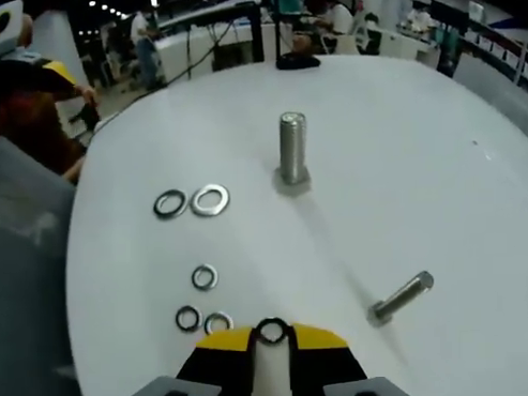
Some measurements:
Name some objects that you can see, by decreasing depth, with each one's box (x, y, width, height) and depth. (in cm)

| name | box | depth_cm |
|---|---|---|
| silver metal bolt | [280, 112, 28, 73] | 14.3 |
| silver metal bolt | [369, 271, 65, 53] | 11.5 |

